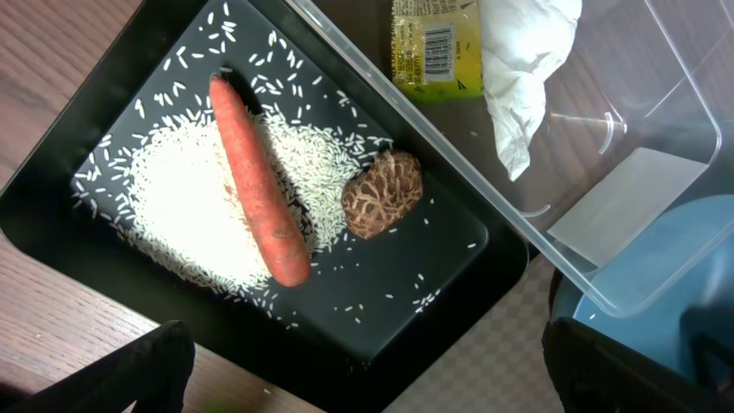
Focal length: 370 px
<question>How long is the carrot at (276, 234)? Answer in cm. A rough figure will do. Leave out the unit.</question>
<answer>13</answer>
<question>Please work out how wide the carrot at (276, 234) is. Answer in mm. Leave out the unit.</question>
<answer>23</answer>
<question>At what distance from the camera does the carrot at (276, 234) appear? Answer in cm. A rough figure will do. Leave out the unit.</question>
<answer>23</answer>
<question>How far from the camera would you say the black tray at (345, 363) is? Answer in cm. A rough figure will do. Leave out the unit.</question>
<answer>31</answer>
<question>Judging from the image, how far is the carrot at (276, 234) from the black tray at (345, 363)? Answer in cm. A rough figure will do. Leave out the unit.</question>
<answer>14</answer>
